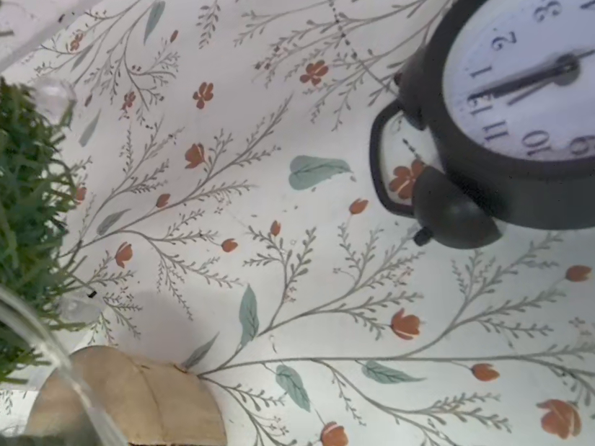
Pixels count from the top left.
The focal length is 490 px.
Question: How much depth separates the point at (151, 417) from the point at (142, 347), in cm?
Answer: 7.4

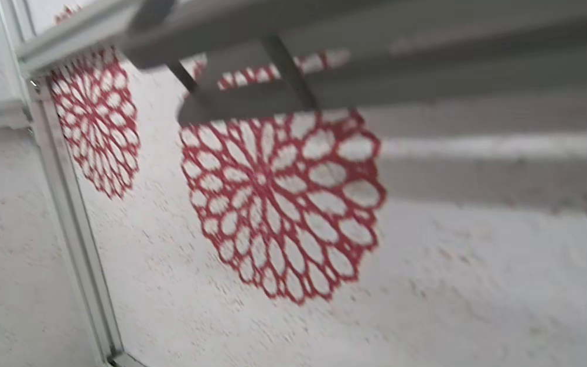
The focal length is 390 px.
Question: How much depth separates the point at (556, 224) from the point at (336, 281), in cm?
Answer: 9.0

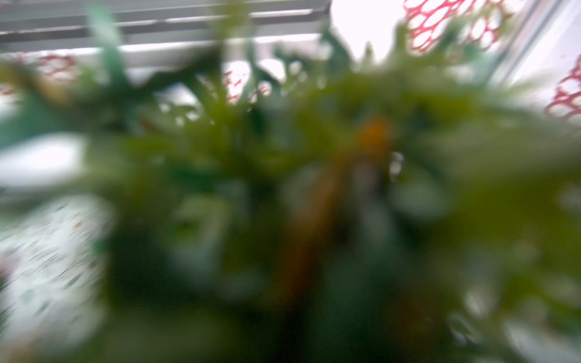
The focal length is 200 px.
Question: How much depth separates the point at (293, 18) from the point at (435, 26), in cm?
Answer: 7.4

